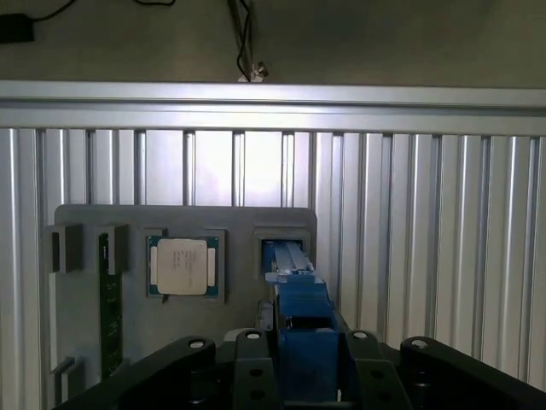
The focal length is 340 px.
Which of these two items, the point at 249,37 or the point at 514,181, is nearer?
the point at 514,181

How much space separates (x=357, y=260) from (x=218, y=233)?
0.371 feet

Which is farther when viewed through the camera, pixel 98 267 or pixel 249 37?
pixel 249 37

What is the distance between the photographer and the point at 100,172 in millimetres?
266

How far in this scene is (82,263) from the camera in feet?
0.87

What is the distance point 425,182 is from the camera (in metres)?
0.27

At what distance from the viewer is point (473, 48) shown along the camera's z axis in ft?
3.54

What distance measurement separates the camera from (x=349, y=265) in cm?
27.2

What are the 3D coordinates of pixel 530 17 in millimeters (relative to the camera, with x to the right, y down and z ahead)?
(836, -620, 1080)

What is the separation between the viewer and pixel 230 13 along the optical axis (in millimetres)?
1070

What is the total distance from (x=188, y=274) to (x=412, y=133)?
207 mm

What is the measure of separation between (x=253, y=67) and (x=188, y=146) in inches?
21.26

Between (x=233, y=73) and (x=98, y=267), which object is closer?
(x=98, y=267)

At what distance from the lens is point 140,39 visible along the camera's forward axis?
42.22 inches

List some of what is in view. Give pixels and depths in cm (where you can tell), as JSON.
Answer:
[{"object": "small square chip", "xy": [183, 266], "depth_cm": 25.0}, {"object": "disk", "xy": [294, 273]}]

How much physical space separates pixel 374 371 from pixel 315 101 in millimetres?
221

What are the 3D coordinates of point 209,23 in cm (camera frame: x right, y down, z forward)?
(-20.3, -59.6, 107.1)

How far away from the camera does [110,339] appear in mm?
252
